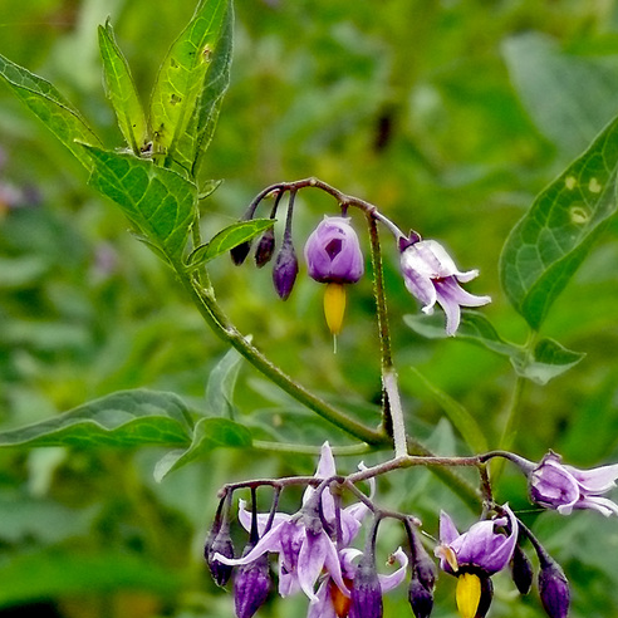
From the image, the width of the green stem at (384, 349) is estimated at 0.1 centimeters.
The distance separating the green stem at (384, 349) and the purple flower at (305, 536) is roughly 2.5 centimeters.
Along the camera's viewing axis, the white stem segment is 18.9 centimeters out.
The estimated width of the purple flower at (305, 536) is 1.5 centimeters.
The estimated depth of the yellow stamen cone at (334, 307) from the camera is 19.4 centimeters.
